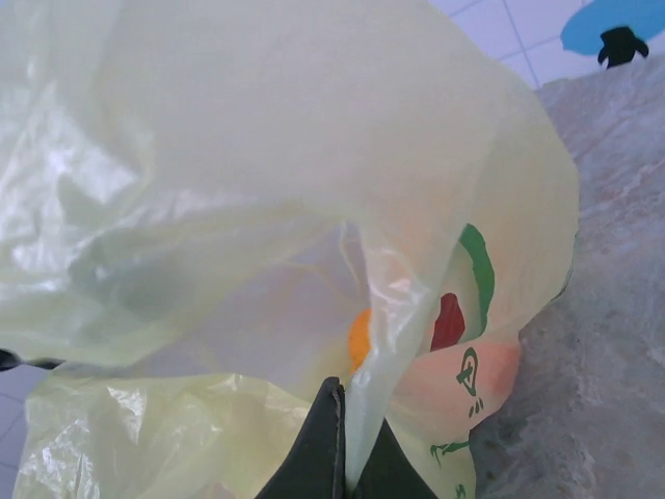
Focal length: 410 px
Input: nearer the camera? the spot at pixel <645, 162> or the spot at pixel <504, 460>
Output: the spot at pixel <504, 460>
Input: i need the depth for the spot at pixel <600, 464>
I need it in centimetres.
Output: 21.0 cm
Input: What's the depth of the spot at pixel <615, 360> in this frame (centimetres)?
Output: 23.5 cm
Input: Estimate the camera's range to the spot at pixel <626, 425>. I need it in centimetres.
Output: 21.3 cm
Input: How far back from the lens is the spot at pixel <613, 273> (centimetres)?
Output: 26.6 cm
Input: Let me know the depth of the spot at pixel <637, 421>. I need it in centimetres.
Output: 21.1 cm
